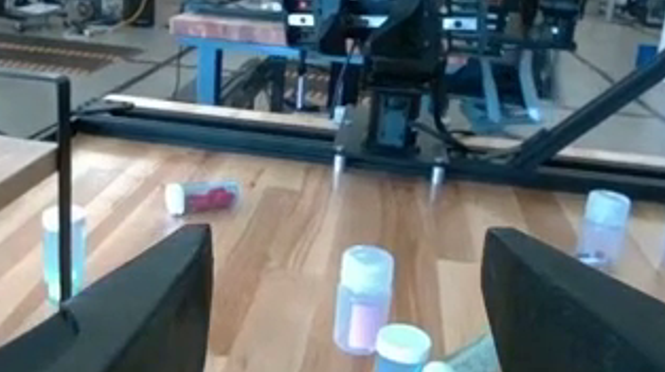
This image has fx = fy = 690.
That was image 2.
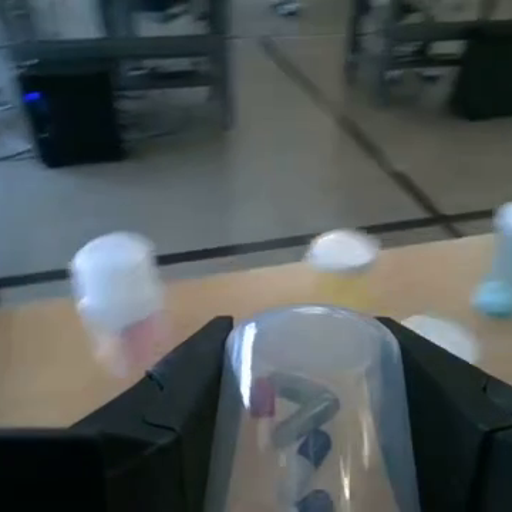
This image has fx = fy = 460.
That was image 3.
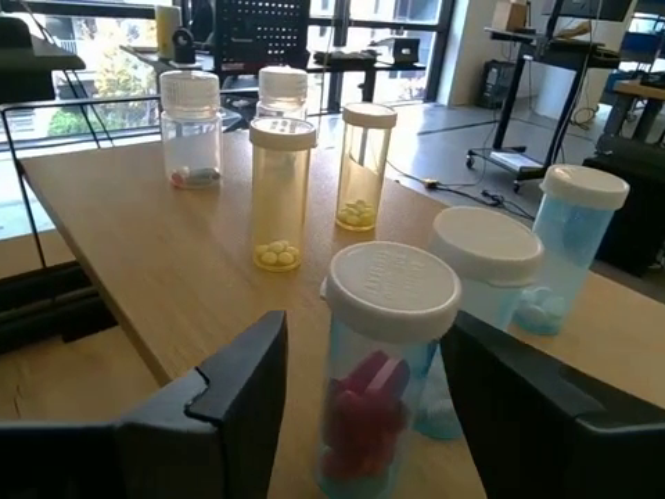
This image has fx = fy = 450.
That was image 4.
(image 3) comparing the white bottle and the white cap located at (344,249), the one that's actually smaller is the white cap.
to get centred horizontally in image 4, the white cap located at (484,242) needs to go left.
